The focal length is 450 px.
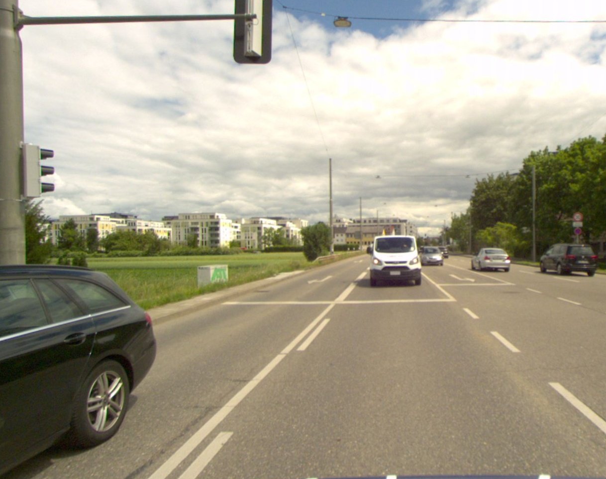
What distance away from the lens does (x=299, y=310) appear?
12.2 m

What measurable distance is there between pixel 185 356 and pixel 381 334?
3350 mm

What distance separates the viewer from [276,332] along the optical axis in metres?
9.27

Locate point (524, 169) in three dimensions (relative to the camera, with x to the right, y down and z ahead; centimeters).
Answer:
(2567, -805, 4812)

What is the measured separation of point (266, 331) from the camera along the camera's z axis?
30.8ft

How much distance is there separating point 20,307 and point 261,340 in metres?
5.24

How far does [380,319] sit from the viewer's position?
10.1 m

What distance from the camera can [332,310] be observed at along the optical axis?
11901mm

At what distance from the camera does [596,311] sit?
32.1 feet

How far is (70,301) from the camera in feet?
13.6

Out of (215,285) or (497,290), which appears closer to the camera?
(497,290)

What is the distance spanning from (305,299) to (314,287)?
12.2 ft

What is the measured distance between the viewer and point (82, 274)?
24.4 m

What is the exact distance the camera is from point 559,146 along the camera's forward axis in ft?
151

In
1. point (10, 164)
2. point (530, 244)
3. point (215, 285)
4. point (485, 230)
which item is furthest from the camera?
point (485, 230)

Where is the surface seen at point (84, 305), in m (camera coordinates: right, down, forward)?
(-1.78, 0.57, 4.32)

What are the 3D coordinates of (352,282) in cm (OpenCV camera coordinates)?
(239, 193, 1990)

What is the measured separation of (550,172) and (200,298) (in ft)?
140

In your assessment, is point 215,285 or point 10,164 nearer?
point 10,164

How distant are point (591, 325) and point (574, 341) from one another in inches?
67.8

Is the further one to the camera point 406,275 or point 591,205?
point 591,205

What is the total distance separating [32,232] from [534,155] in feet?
151

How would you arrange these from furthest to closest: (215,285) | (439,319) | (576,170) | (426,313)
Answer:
(576,170) > (215,285) > (426,313) > (439,319)
